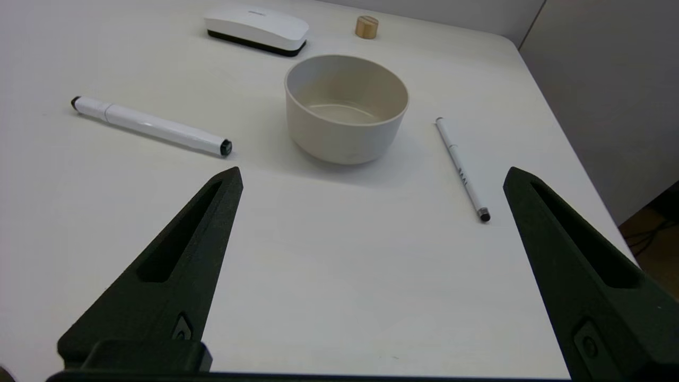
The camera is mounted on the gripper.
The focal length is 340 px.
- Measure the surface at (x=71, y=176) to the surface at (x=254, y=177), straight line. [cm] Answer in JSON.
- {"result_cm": 13.3}
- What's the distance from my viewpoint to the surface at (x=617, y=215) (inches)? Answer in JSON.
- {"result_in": 32.6}
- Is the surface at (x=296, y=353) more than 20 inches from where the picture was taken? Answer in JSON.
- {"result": false}
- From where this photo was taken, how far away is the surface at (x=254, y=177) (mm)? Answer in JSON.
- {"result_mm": 279}
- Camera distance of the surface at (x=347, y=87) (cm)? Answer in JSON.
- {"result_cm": 34.6}
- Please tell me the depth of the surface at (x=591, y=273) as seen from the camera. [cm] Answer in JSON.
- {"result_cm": 7.9}
